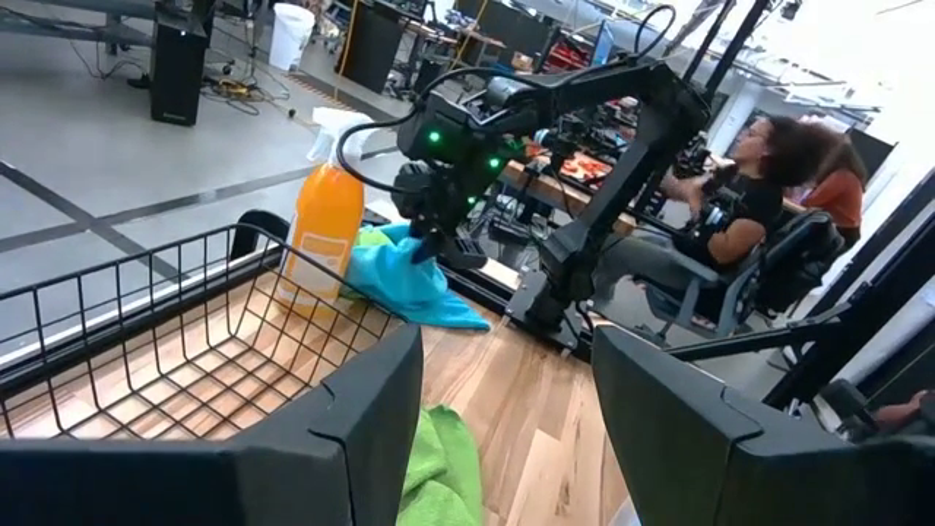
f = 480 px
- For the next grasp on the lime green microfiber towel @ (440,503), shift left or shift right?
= left
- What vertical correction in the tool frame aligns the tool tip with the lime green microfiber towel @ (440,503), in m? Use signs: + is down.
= 0.265
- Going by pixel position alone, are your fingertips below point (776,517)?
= no
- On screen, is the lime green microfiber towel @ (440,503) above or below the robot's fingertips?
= below
